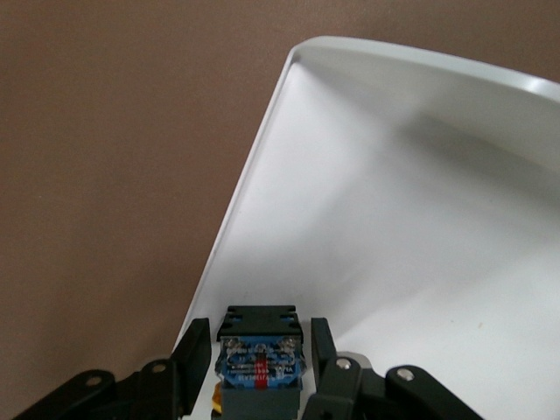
**Question:** Which one is closer to the lens, the spot at pixel x=146, y=37 or the spot at pixel x=434, y=325, in this image? Tell me briefly.
**Answer:** The spot at pixel x=434, y=325 sits closer.

**Question:** I wonder if the spot at pixel x=157, y=264 is further away from the camera than the button at x=256, y=337. (Y/N)
**Answer:** Y

**Question:** Distance between the spot at pixel x=146, y=37 and the button at x=256, y=337 please
Tell me briefly.
**Answer:** Looks like 19.4 centimeters.

**Question:** What's the distance to the spot at pixel x=213, y=264 from the camera position? Tell me briefly.
**Answer:** Maybe 15.8 centimeters.

**Question:** What distance is the spot at pixel x=45, y=122 from the camera at? Tell me briefly.
**Answer:** It's about 22.0 centimeters away.

**Question:** What's the straight distance from the spot at pixel x=213, y=264 over to the spot at pixel x=434, y=325? Tell me briefly.
**Answer:** Best guess: 11.1 centimeters.

**Question:** I'd like the distance from the camera to the spot at pixel x=184, y=251. Tell me briefly.
**Answer:** It's about 23.6 centimeters away.

**Question:** What is the distance between the camera and the spot at pixel x=55, y=244? Tell me briefly.
**Answer:** Estimated at 23.3 centimeters.

